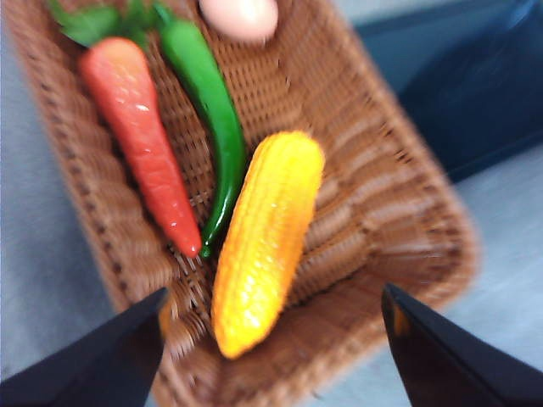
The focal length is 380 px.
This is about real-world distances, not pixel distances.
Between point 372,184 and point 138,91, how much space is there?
164 millimetres

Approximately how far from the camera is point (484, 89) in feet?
1.157

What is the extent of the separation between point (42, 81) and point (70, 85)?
1.5 cm

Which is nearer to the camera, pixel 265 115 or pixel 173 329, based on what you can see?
pixel 173 329

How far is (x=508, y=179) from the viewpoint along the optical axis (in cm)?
32.4

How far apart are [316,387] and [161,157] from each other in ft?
0.513

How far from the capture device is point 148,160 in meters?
0.234

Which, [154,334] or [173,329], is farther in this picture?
[173,329]

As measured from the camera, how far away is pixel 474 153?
0.327m

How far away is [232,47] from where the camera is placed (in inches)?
11.99

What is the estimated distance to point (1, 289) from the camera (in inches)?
9.36

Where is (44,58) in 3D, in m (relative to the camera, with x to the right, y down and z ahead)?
(-0.133, -0.083, 0.220)

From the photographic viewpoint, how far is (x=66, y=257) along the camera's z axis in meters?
0.250

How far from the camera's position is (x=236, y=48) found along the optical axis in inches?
12.05

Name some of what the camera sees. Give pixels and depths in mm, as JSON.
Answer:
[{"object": "carrot", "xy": [140, 145], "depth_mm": 234}, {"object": "corn", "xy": [265, 236], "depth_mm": 218}, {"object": "pale pinkish egg", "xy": [239, 16], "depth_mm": 283}, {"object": "green chili pepper", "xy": [208, 110], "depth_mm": 254}]

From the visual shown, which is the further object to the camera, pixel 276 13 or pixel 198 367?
pixel 276 13

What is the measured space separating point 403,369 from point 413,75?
297 millimetres

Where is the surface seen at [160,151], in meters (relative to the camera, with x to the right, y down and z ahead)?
(-0.072, -0.032, 0.238)
